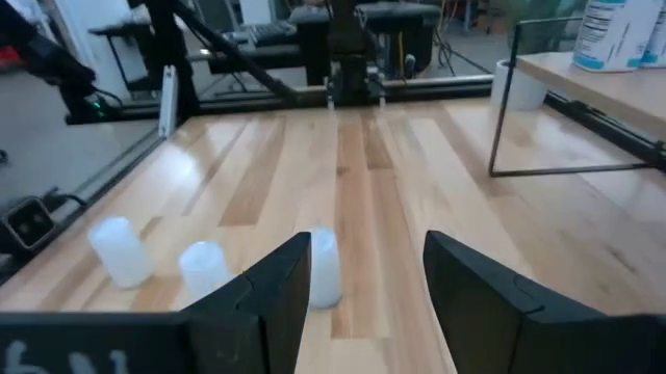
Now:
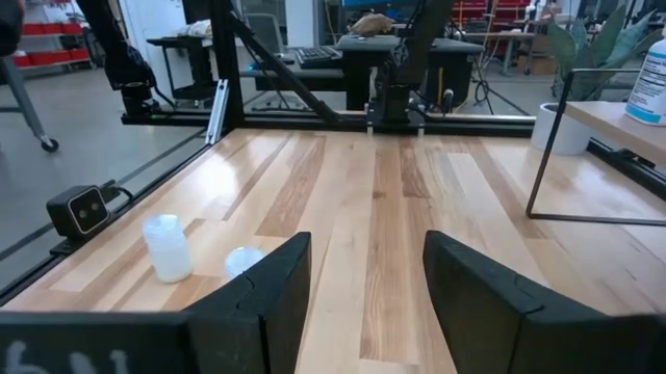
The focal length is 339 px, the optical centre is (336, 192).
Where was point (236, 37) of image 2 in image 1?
[177, 19]
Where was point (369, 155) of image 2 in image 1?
[332, 130]
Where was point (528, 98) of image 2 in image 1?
[490, 57]
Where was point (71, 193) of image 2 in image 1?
[7, 207]
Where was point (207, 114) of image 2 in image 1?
[159, 105]
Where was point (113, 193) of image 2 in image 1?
[59, 201]
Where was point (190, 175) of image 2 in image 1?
[146, 171]
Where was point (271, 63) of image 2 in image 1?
[218, 44]
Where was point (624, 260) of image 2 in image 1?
[582, 207]
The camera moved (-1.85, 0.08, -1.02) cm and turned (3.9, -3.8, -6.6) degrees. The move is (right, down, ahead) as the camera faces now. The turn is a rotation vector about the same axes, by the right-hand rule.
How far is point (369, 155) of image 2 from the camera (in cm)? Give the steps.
In image 1: (332, 130)
Lens distortion: small
Without the rotation = (332, 130) rotated by (-3.9, 3.8, 6.6) degrees = (360, 155)
Shift in x = 360 - 369 = -9 px, too small to triangulate
Depth by eye ≈ 62.6 cm
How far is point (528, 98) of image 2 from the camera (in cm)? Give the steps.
In image 1: (490, 57)
Lens distortion: small
Without the rotation = (490, 57) rotated by (-3.9, 3.8, 6.6) degrees = (528, 99)
Shift in y = 99 - 98 = 1 px, too small to triangulate
Depth by eye ≈ 302.3 cm
